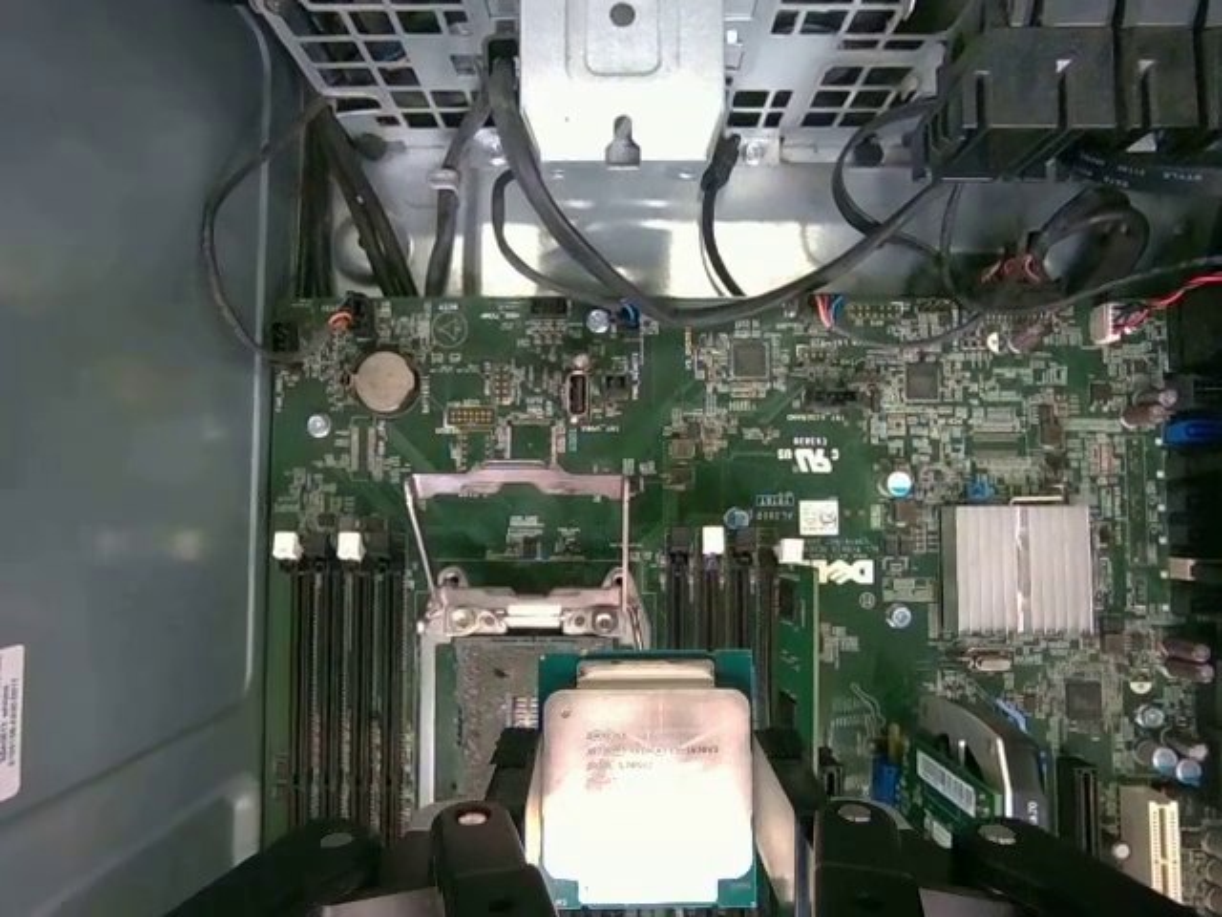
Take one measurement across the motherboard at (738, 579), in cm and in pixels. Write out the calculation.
Physical size ≈ 29.3 cm
Edge pixels: (272, 547), (1171, 609)
Size in the image = √((1171 - 272)² + (609 - 547)²) = 901 px
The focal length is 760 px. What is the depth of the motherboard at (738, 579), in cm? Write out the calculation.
Depth = focal length · physical size / size in the image = 760 · 29.3 / 901 = 24.7 cm
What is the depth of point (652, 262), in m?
0.27
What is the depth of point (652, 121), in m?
0.18
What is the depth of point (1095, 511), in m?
0.25
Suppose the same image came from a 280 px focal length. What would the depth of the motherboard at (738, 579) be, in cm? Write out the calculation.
Depth = focal length · physical size / size in the image = 280 · 29.3 / 901 = 9.1 cm
